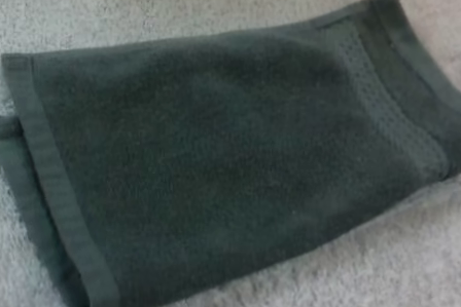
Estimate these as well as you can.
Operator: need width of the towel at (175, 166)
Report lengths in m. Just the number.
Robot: 0.141
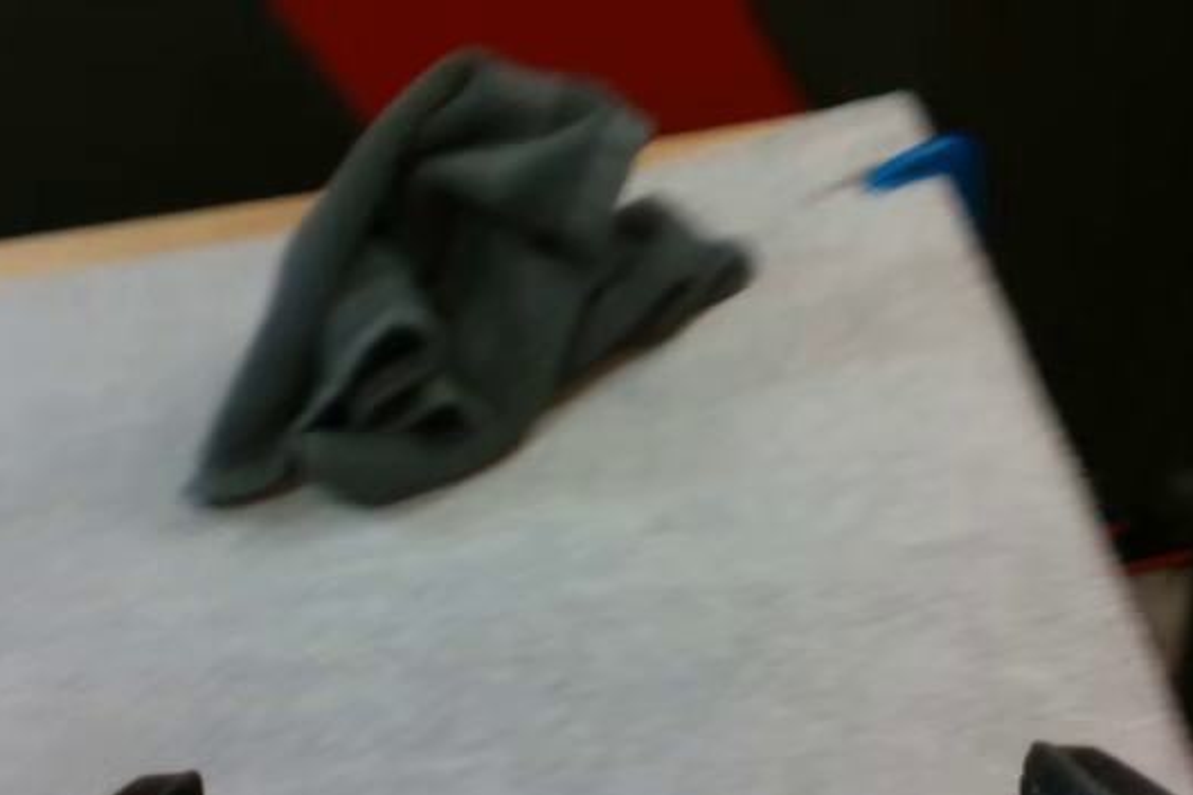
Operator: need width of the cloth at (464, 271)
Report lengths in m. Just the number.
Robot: 0.128
